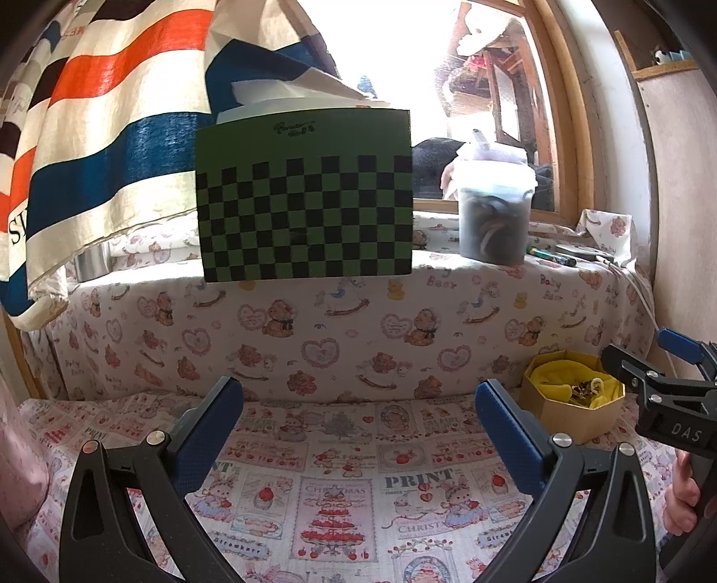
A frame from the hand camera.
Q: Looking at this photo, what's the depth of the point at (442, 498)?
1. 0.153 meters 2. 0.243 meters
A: 1.
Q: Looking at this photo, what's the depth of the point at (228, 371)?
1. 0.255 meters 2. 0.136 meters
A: 1.
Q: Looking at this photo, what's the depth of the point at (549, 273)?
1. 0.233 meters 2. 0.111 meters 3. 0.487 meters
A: 1.
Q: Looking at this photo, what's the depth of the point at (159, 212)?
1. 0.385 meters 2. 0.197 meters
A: 2.
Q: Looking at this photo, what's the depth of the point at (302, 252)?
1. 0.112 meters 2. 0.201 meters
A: 2.
